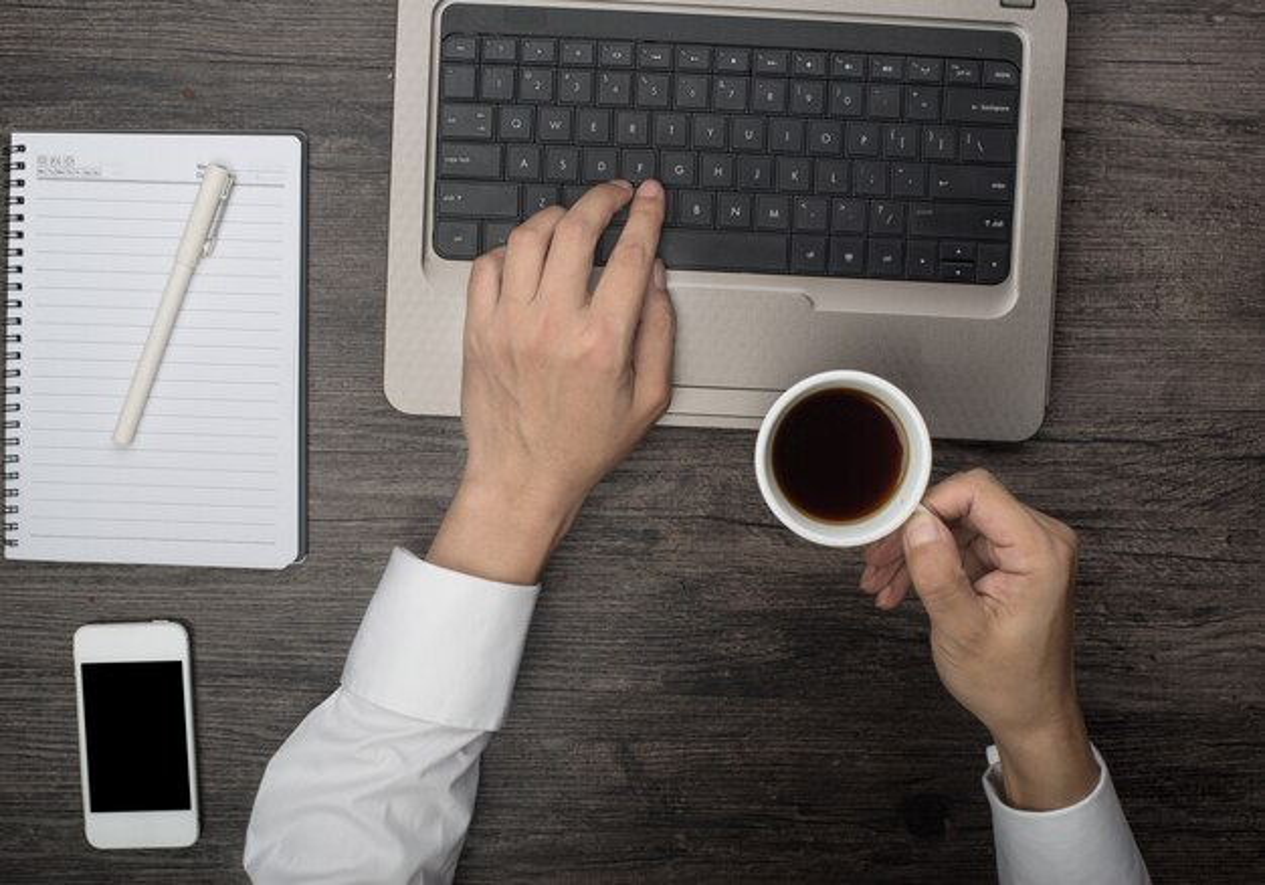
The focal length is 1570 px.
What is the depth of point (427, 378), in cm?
77.9
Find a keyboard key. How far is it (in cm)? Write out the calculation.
Location: (722, 251)
Edges: (659, 247), (785, 255)
Apparent size = sqrt((785 - 659)**2 + (255 - 247)**2) = 126 px
Physical size ~ 6.1 cm
Distance from the camera = focal length * physical size / apparent size = 1570 * 6.1 / 126 = 76.0 cm
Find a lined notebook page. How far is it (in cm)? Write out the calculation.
Location: (205, 372)
Edges: (156, 138), (164, 562)
Apparent size = sqrt((164 - 156)**2 + (562 - 138)**2) = 424 px
Physical size ~ 21.7 cm
Distance from the camera = focal length * physical size / apparent size = 1570 * 21.7 / 424 = 80.4 cm
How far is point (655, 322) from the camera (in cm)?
75.3
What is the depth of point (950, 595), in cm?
69.8
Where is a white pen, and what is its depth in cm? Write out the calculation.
Location: (174, 293)
Edges: (118, 443), (221, 166)
Apparent size = sqrt((221 - 118)**2 + (443 - 166)**2) = 296 px
Physical size ~ 14.8 cm
Distance from the camera = focal length * physical size / apparent size = 1570 * 14.8 / 296 = 78.5 cm
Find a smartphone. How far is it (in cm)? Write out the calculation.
Location: (136, 736)
Edges: (130, 625), (144, 847)
Apparent size = sqrt((144 - 130)**2 + (847 - 625)**2) = 222 px
Physical size ~ 11.5 cm
Distance from the camera = focal length * physical size / apparent size = 1570 * 11.5 / 222 = 81.3 cm
